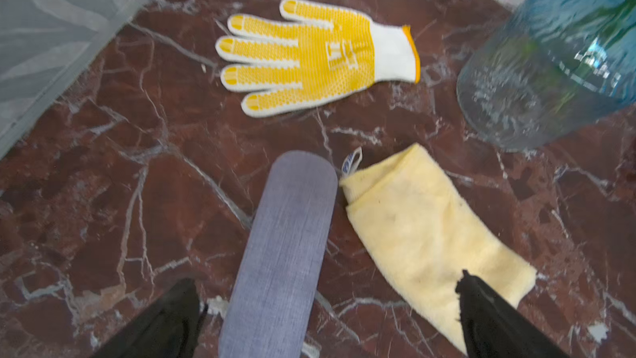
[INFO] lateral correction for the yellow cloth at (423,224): right
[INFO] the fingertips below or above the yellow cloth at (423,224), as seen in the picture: below
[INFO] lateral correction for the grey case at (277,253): left
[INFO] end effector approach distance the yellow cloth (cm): 11
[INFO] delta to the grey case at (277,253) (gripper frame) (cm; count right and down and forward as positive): (-4, 7, 8)
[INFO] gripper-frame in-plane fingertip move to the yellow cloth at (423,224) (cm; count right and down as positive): (8, 8)
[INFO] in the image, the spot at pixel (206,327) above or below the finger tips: below
